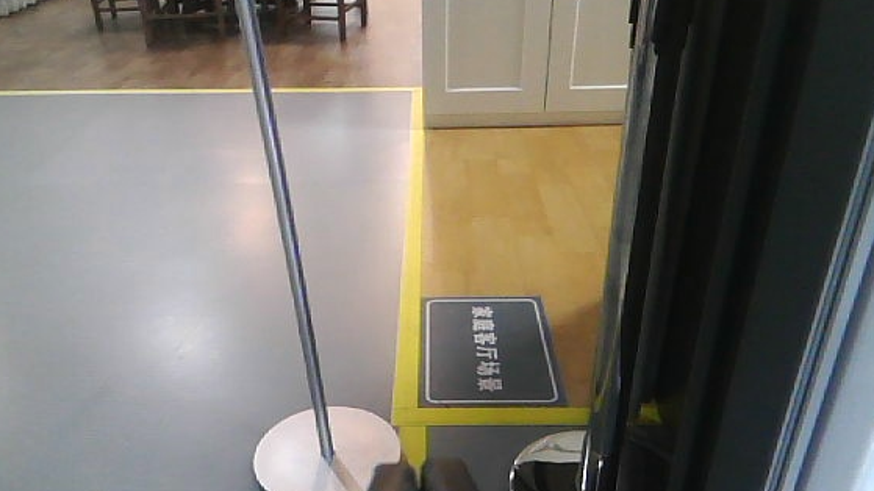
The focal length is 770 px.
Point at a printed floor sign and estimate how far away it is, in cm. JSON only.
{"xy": [483, 352], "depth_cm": 177.3}
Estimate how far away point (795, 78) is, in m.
0.388
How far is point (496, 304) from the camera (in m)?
1.953
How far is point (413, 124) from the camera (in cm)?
321.7
